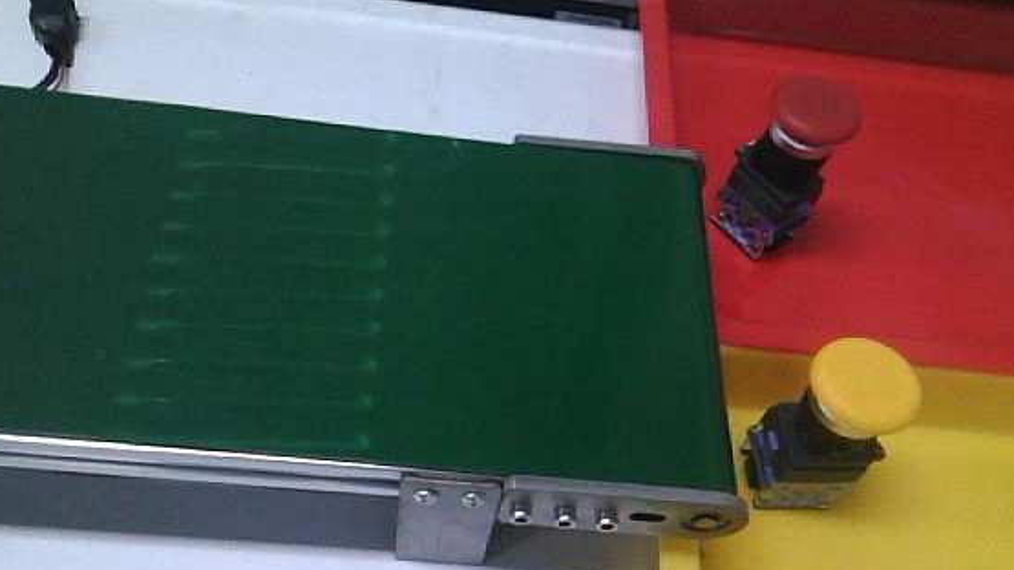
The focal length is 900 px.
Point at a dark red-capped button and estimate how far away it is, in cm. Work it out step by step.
Location: (819, 114)
Endpoints: (775, 112), (861, 112)
Apparent span = 861 − 775 = 86 px
True span ≈ 3.6 cm
Distance = focal length × true span ÷ apparent span = 900 × 3.6 ÷ 86 = 37.7 cm
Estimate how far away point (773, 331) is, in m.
0.37
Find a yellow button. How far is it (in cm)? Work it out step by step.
Location: (866, 388)
Endpoints: (812, 388), (919, 388)
Apparent span = 919 − 812 = 107 px
True span ≈ 3.7 cm
Distance = focal length × true span ÷ apparent span = 900 × 3.7 ÷ 107 = 31.1 cm
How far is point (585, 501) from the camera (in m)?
0.29
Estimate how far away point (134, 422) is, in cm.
28.0
